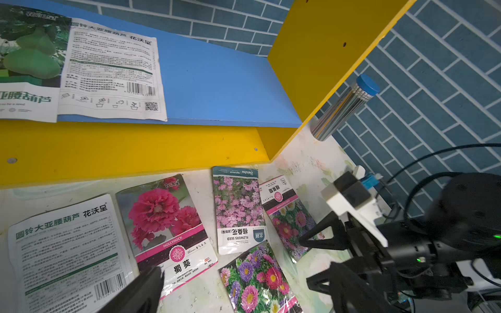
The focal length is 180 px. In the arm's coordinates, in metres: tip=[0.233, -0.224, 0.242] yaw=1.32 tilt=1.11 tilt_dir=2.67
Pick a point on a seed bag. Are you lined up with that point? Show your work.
Seed bag: pixel (81, 67)
Going straight down, the gripper lands at: (184, 285)
Gap right in the image ≈ -0.182 m
Gap up in the image ≈ 0.208 m
Image right, in the arm's axes = (cos(yaw), sin(yaw)) = (cos(1.32), sin(1.32)) = (0.248, 0.969)
Image up, in the arm's axes = (-sin(yaw), cos(yaw)) = (-0.969, 0.248)
Move = gap right × image right + gap up × image up = -0.182 × (0.248, 0.969) + 0.208 × (-0.969, 0.248) = (-0.247, -0.125) m
Target = tip + move = (0.233, -0.224) + (-0.247, -0.125) = (-0.014, -0.349) m
Distance to move = √((-0.247)² + (-0.125)²) = 0.277 m
Lined up (within 0.02 m)? 0.277 ≥ 0.02, so no
